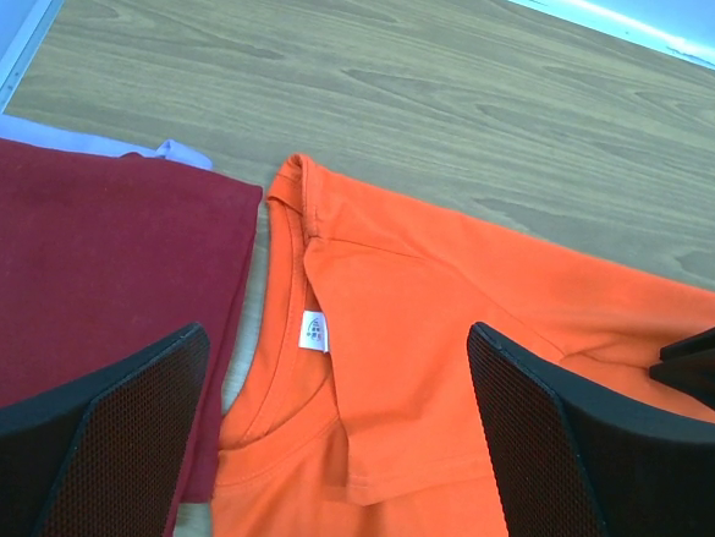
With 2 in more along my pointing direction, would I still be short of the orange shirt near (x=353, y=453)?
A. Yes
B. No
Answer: B.
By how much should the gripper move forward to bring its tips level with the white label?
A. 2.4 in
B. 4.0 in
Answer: B.
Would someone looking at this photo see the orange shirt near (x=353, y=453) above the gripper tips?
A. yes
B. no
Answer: B.
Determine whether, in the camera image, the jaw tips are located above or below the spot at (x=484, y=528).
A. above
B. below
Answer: A.
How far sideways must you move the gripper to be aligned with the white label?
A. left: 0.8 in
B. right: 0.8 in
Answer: A.
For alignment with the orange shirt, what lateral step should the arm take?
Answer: Right: 0.2 in.
